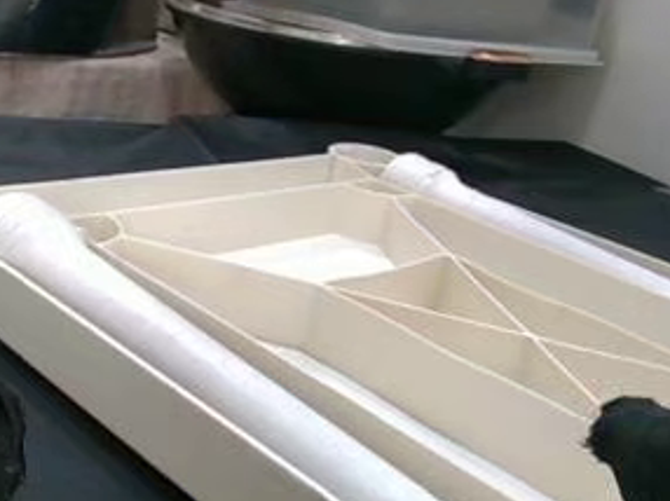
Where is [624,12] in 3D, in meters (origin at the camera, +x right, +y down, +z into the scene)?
(0.260, -0.214, 0.895)

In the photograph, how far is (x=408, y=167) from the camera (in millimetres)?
605

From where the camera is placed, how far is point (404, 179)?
59.6 centimetres

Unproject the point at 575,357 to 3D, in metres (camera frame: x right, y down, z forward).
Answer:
(0.100, 0.045, 0.406)

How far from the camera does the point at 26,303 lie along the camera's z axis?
369 millimetres

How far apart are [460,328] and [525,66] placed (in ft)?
1.602

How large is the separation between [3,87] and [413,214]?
1.911ft

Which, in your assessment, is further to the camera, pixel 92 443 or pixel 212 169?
pixel 212 169

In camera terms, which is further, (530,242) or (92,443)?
(530,242)

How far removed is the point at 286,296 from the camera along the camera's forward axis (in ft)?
1.363

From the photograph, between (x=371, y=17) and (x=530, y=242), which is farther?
(x=371, y=17)

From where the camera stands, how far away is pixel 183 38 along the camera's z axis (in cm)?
88.5

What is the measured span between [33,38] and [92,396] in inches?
28.87

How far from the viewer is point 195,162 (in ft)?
2.231

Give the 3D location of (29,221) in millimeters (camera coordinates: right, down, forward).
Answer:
(-132, -12, 402)

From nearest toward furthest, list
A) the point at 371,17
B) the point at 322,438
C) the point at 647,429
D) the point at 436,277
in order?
the point at 647,429 < the point at 322,438 < the point at 436,277 < the point at 371,17

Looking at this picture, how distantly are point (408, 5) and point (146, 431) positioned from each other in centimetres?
56.8

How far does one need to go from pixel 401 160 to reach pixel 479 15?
0.281m

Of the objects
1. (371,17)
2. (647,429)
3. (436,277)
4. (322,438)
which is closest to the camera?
(647,429)

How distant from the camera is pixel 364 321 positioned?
0.401 meters

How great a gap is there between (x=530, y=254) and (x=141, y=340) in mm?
264

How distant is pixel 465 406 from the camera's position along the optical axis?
36.4 centimetres

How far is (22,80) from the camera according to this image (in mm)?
981
